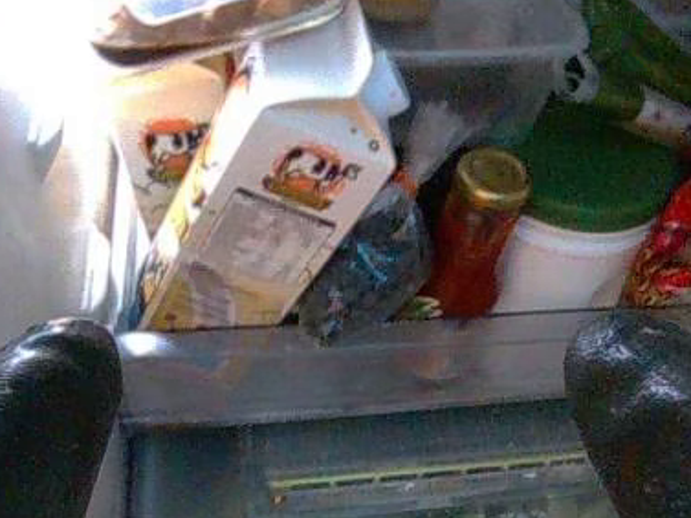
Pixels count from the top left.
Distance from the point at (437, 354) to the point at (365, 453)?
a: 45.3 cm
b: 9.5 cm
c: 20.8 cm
b

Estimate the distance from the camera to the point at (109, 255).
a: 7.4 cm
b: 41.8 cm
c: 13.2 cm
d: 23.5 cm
b

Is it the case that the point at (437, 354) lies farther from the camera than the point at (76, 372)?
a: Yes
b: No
a

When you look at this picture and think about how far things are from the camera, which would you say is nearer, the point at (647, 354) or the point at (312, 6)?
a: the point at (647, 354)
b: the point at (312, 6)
a

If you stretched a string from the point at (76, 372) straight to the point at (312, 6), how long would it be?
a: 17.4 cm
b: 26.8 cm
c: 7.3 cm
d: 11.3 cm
b

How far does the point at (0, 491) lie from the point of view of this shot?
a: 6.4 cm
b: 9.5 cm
a

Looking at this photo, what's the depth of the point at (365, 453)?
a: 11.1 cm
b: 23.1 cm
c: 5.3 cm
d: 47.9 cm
d

